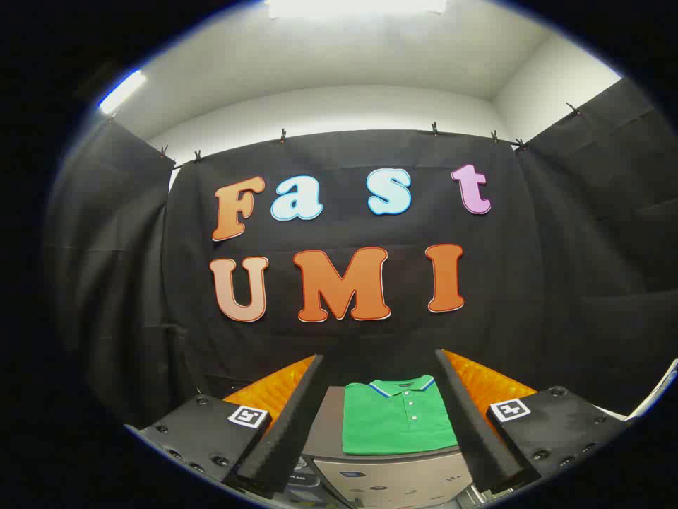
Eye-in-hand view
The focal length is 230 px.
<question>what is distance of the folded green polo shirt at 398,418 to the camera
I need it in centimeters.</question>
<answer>34.2</answer>
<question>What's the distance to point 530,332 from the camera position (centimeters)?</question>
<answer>77.5</answer>
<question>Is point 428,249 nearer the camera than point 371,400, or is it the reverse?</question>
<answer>point 371,400</answer>
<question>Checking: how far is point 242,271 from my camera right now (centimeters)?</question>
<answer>94.2</answer>
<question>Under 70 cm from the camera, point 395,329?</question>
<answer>no</answer>
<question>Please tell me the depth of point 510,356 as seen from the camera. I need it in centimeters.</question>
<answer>76.7</answer>
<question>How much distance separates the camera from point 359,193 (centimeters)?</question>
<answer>95.8</answer>
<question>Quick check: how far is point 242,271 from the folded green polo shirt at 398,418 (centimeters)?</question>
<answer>86.2</answer>
